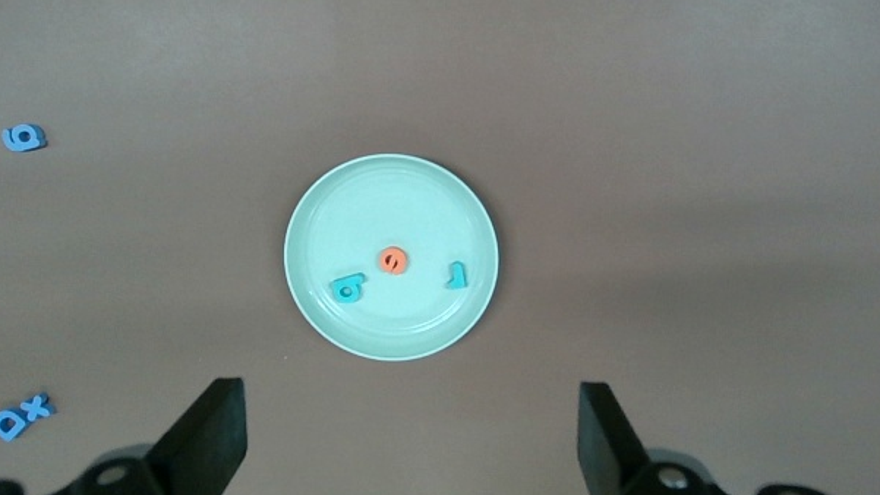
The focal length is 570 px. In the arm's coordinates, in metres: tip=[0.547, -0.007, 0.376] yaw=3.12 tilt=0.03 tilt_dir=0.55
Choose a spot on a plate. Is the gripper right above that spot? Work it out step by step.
Plate: pixel (390, 240)
Spot straight below the gripper: (450, 199)
Error right in the picture ≈ -0.058 m
Error up in the picture ≈ -0.040 m
Picture right, in the arm's axes = (cos(yaw), sin(yaw)) = (cos(3.12), sin(3.12)) = (-1.000, 0.022)
Picture up, in the arm's axes = (-sin(yaw), cos(yaw)) = (-0.022, -1.000)
Move = error right × picture right + error up × picture up = -0.058 × (-1.000, 0.022) + (-0.040) × (-0.022, -1.000) = (0.059, 0.039) m
Target = tip + move = (0.547, -0.007) + (0.059, 0.039) = (0.606, 0.032) m
Length of the move = √(0.059² + 0.039²) = 0.071 m
Lined up (within 0.02 m)? 0.071 ≥ 0.02, so no
